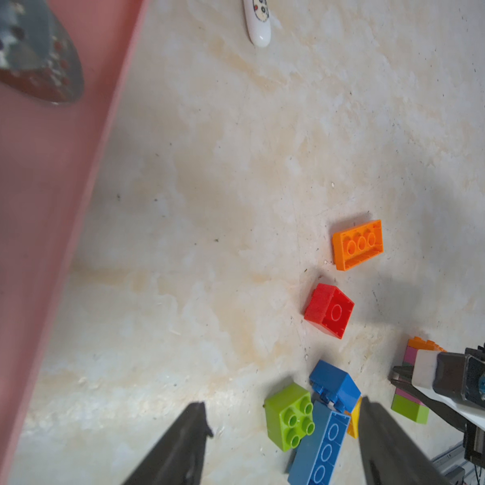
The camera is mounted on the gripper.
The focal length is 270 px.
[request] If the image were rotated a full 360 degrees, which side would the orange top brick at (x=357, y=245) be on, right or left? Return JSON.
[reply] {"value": "right"}
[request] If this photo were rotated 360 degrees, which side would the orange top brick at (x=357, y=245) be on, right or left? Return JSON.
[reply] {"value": "right"}
